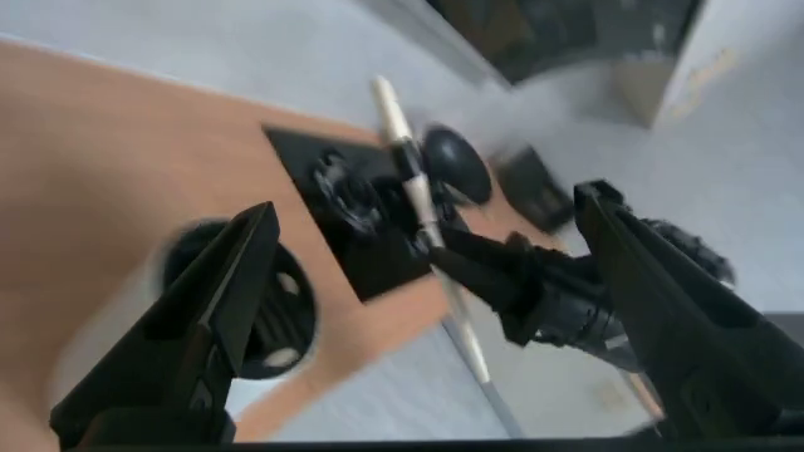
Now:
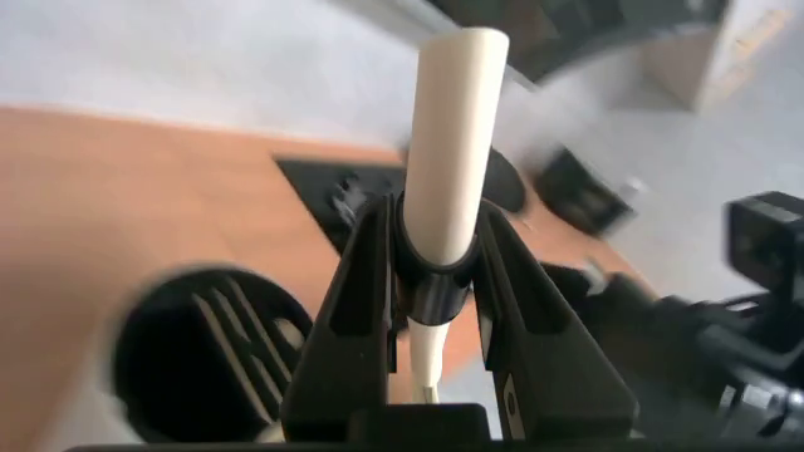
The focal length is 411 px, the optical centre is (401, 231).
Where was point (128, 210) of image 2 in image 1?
[129, 162]
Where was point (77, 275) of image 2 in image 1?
[83, 218]
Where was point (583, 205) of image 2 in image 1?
[542, 204]
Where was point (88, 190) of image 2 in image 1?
[91, 138]
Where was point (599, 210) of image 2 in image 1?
[556, 210]
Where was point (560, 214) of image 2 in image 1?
[520, 209]
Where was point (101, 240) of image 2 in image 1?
[104, 187]
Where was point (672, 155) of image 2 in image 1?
[626, 166]
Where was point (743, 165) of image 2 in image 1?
[684, 183]
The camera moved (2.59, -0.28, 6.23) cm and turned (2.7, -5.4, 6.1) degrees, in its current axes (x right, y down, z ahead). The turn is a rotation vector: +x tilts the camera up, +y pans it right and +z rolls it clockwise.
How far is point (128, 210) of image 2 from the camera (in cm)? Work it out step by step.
Match in image 1: (129, 162)
Lens distortion: small
Corrected for the turn = (129, 162) rotated by (-2.7, 5.4, -6.1) degrees = (178, 210)
Shift in x = 178 - 128 = 50 px
Pixels from centre = 178 - 401 = -223 px
Depth = (focal length × move right - pixels from centre × move ahead) / shift = (411 × 2.59 - (-223) × 6.23) / 50 = (1064.49 - (-1389.29)) / 50 = 2453.78 / 50 = 49.1 cm
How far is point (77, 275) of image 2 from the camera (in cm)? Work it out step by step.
Match in image 1: (83, 218)
Lens distortion: small
Corrected for the turn = (83, 218) rotated by (-2.7, 5.4, -6.1) degrees = (142, 267)
Shift in x = 142 - 77 = 65 px
Pixels from centre = 142 - 401 = -259 px
Depth = (focal length × move right - pixels from centre × move ahead) / shift = (411 × 2.59 - (-259) × 6.23) / 65 = (1064.49 - (-1613.57)) / 65 = 2678.06 / 65 = 41.2 cm
